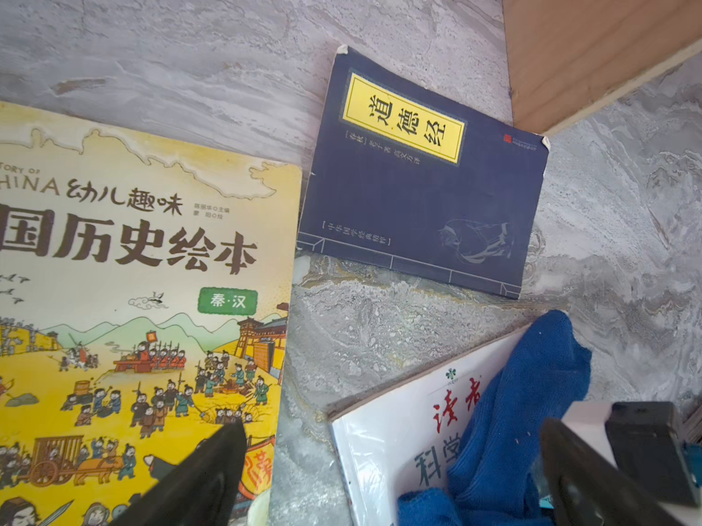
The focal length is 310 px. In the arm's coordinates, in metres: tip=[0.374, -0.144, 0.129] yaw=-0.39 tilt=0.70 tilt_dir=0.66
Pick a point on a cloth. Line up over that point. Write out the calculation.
Cloth: pixel (491, 508)
Spot straight below the gripper: (325, 366)
Error right in the picture ~ 0.106 m
Error up in the picture ~ -0.089 m
Picture right, in the arm's axes = (cos(yaw), sin(yaw)) = (cos(-0.39), sin(-0.39)) = (0.925, -0.380)
Picture up, in the arm's axes = (-sin(yaw), cos(yaw)) = (0.380, 0.925)
Move = error right * picture right + error up * picture up = 0.106 * (0.925, -0.380) + (-0.089) * (0.380, 0.925) = (0.064, -0.123) m
Target = tip + move = (0.374, -0.144) + (0.064, -0.123) = (0.438, -0.267) m
Distance to move = sqrt(0.064**2 + (-0.123)**2) = 0.139 m
Already lined up (within 0.02 m)? 0.139 >= 0.02, so no
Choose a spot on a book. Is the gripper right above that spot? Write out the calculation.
Book: pixel (425, 179)
Spot straight below the gripper: (325, 366)
Error right in the picture ~ 0.069 m
Error up in the picture ~ 0.124 m
Picture right, in the arm's axes = (cos(yaw), sin(yaw)) = (cos(-0.39), sin(-0.39)) = (0.925, -0.380)
Picture up, in the arm's axes = (-sin(yaw), cos(yaw)) = (0.380, 0.925)
Move = error right * picture right + error up * picture up = 0.069 * (0.925, -0.380) + 0.124 * (0.380, 0.925) = (0.111, 0.088) m
Target = tip + move = (0.374, -0.144) + (0.111, 0.088) = (0.485, -0.056) m
Distance to move = sqrt(0.111**2 + 0.088**2) = 0.142 m
Lined up (within 0.02 m)? 0.142 >= 0.02, so no
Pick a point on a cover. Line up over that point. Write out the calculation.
Cover: pixel (397, 435)
Spot straight below the gripper: (325, 366)
Error right in the picture ~ 0.051 m
Error up in the picture ~ -0.047 m
Picture right, in the arm's axes = (cos(yaw), sin(yaw)) = (cos(-0.39), sin(-0.39)) = (0.925, -0.380)
Picture up, in the arm's axes = (-sin(yaw), cos(yaw)) = (0.380, 0.925)
Move = error right * picture right + error up * picture up = 0.051 * (0.925, -0.380) + (-0.047) * (0.380, 0.925) = (0.029, -0.063) m
Target = tip + move = (0.374, -0.144) + (0.029, -0.063) = (0.403, -0.207) m
Distance to move = sqrt(0.029**2 + (-0.063)**2) = 0.069 m
Already lined up (within 0.02 m)? 0.069 >= 0.02, so no
